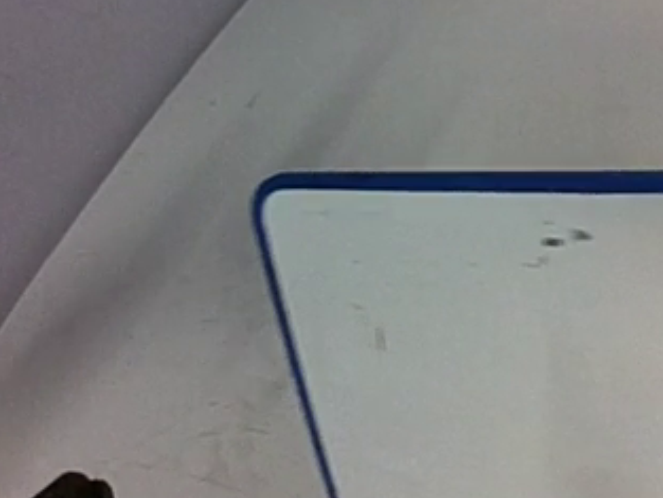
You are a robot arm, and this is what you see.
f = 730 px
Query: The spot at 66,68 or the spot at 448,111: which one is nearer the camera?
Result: spot at 448,111
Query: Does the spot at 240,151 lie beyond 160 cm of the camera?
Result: No.
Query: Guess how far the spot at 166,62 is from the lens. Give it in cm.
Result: 85.1
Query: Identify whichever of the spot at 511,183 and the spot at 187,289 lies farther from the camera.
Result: spot at 187,289
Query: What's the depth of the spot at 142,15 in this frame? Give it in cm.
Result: 81.3
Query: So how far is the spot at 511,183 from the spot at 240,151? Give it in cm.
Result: 48.6
